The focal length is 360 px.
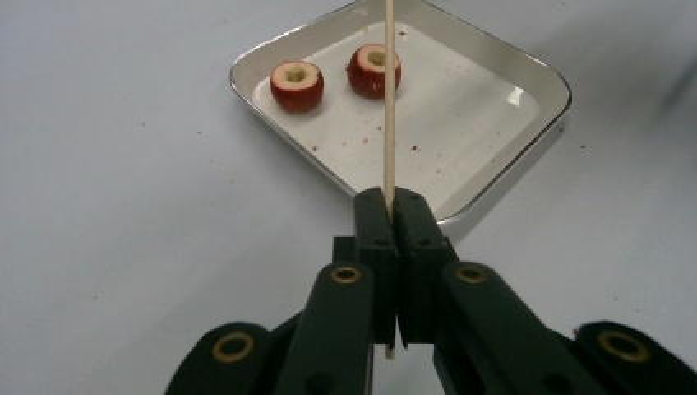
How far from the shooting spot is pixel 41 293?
0.460 feet

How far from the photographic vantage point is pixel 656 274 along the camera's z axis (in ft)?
0.512

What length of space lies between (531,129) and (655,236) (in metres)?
0.078

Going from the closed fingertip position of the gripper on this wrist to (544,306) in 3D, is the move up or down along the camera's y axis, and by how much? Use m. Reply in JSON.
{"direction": "down", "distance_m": 0.037}

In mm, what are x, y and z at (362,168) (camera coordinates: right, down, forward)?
(7, -15, 179)

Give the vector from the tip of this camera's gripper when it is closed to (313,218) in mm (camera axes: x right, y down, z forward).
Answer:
(-26, 2, 51)

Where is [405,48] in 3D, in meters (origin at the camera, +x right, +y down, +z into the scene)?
(0.038, -0.100, 0.239)

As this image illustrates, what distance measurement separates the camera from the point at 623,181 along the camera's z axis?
18.5 cm

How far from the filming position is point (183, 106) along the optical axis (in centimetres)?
20.3

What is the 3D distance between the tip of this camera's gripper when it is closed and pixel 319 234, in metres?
0.052

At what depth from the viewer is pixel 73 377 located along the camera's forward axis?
0.408 ft

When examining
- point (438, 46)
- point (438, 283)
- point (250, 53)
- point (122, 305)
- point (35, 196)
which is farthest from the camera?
point (438, 46)

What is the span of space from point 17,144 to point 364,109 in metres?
0.182

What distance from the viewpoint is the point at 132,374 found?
126 millimetres

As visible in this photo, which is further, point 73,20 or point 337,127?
point 73,20

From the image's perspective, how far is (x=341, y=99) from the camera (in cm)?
20.7

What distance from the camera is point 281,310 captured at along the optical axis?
0.461 ft

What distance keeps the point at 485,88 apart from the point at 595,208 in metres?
0.093

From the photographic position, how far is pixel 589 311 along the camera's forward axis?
14.5 centimetres

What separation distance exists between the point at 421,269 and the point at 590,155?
0.174m

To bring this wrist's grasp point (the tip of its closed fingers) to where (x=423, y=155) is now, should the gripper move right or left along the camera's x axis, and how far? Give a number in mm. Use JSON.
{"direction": "right", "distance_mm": 29}

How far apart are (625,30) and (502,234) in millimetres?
227

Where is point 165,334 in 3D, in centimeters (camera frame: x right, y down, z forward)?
(-6.9, 5.2, 13.3)

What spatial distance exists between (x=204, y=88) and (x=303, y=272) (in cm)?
13.4

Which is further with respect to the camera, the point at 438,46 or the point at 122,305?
the point at 438,46

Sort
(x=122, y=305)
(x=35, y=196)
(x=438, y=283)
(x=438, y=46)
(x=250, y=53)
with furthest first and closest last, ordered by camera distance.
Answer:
(x=438, y=46) > (x=250, y=53) > (x=35, y=196) > (x=122, y=305) > (x=438, y=283)

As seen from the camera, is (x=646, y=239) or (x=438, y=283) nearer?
(x=438, y=283)
